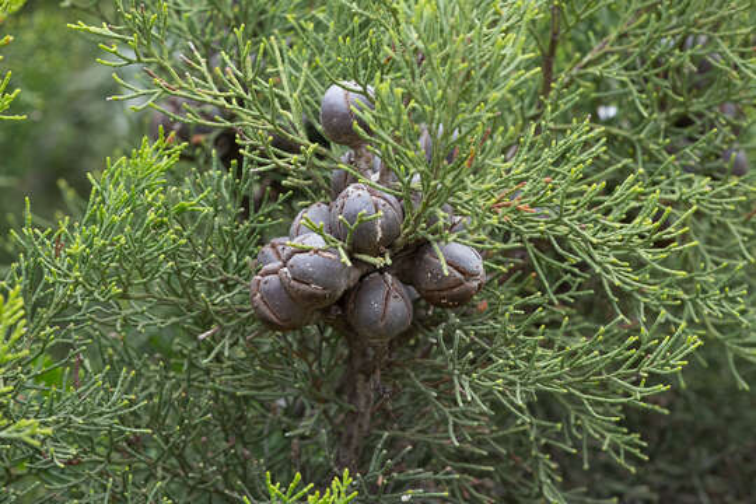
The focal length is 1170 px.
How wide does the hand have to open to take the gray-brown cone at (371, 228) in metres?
0.024 m.

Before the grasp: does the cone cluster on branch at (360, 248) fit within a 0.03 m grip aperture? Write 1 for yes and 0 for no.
0

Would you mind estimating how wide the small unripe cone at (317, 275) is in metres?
0.024 m.

